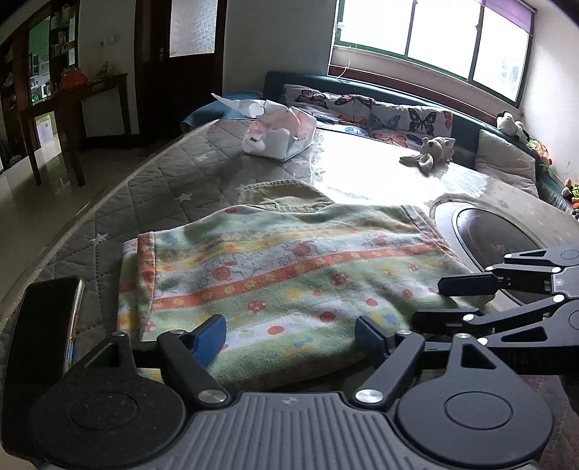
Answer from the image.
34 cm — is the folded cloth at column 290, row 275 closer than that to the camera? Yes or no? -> yes
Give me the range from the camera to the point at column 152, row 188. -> The depth is 32.3 cm.
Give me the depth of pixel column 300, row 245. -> About 22.3 cm from the camera.
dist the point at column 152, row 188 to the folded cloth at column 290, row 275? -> roughly 24.6 cm
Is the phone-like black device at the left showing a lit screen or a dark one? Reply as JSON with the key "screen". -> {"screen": "dark"}
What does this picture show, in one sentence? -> A black robotic gripper is at a patterned, striped cloth lying on a grey surface in a room with a cushioned seat under a window.
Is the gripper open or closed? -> It looks open.
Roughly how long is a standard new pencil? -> A standard new pencil is about 19 centimetres long.
